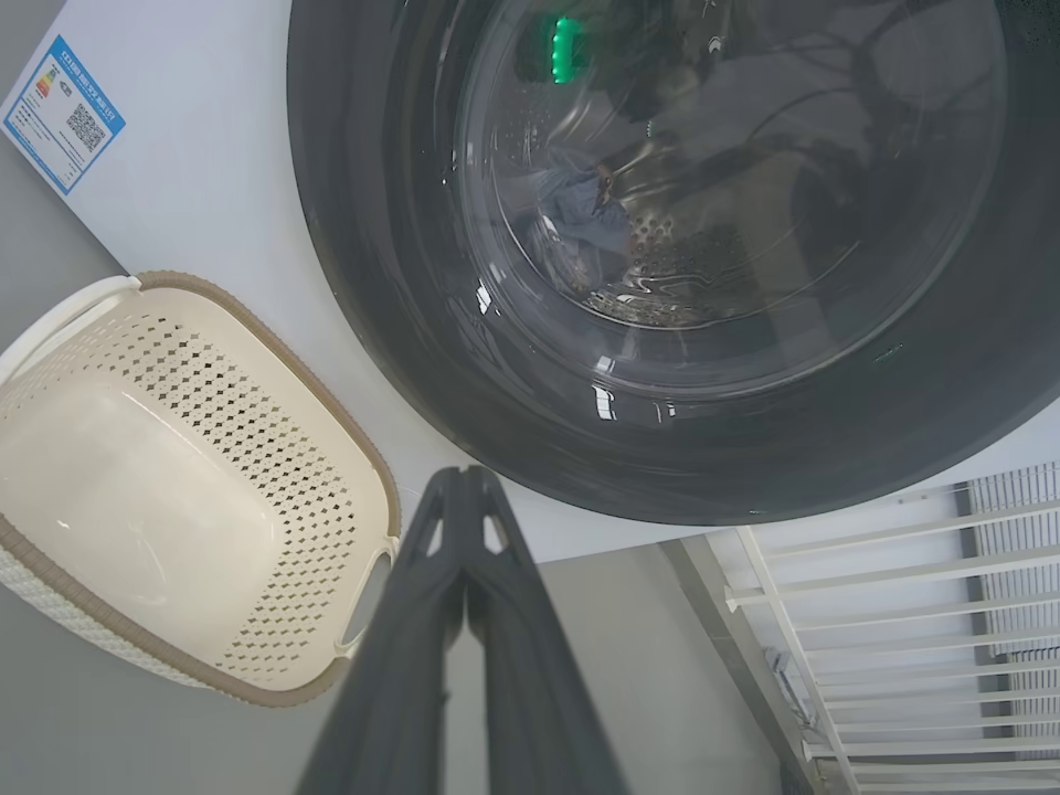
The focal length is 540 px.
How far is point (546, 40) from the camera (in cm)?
30.8
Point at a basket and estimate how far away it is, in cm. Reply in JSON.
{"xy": [167, 489], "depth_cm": 45.9}
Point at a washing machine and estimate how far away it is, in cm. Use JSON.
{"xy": [717, 261], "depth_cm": 36.0}
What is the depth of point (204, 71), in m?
0.334
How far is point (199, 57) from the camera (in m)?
0.329
